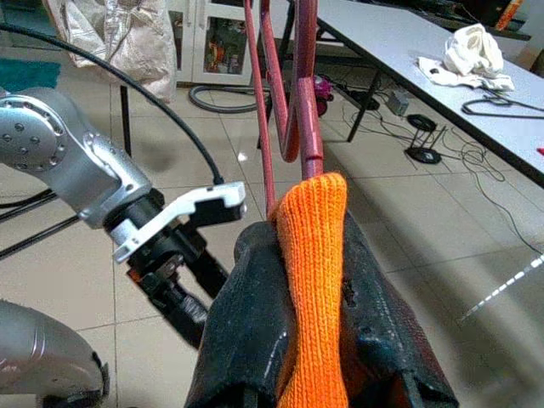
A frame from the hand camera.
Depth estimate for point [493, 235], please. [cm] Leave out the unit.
144
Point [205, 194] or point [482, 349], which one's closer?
point [205, 194]
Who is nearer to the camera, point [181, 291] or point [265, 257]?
point [265, 257]
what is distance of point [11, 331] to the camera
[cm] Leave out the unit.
36
